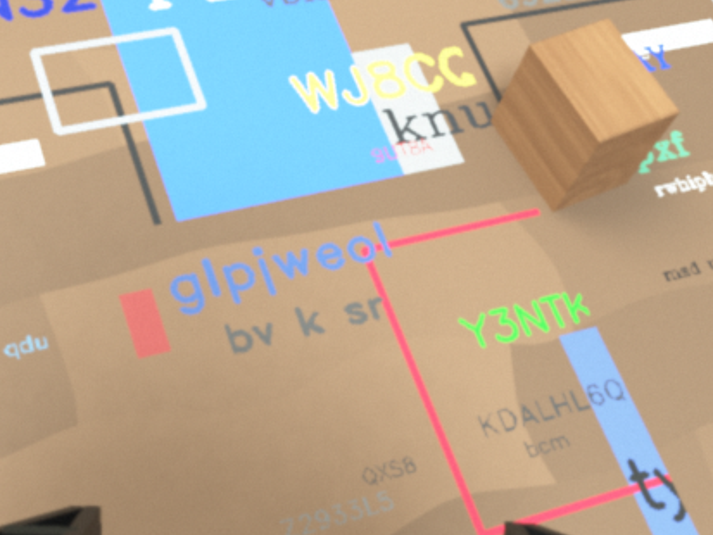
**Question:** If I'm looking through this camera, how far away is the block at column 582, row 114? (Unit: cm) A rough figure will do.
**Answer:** 31 cm

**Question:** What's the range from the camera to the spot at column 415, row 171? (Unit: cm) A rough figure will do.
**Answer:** 34 cm

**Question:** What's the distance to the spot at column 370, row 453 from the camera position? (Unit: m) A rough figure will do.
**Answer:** 0.29 m

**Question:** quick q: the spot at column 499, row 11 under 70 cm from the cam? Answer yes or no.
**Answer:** yes

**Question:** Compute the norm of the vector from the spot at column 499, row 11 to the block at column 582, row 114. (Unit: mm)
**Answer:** 77 mm

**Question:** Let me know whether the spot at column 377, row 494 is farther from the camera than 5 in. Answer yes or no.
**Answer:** yes

